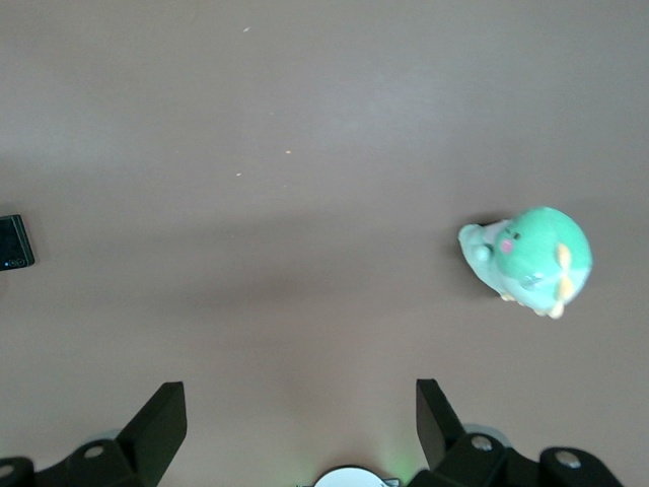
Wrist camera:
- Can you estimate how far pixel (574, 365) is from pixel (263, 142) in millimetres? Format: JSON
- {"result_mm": 630}
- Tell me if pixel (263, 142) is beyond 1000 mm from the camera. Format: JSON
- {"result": false}
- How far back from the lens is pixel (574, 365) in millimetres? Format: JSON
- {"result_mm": 657}
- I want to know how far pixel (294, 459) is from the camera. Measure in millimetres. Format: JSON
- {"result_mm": 706}
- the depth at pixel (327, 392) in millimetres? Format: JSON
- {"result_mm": 675}
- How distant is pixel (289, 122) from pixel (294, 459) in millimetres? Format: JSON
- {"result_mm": 583}
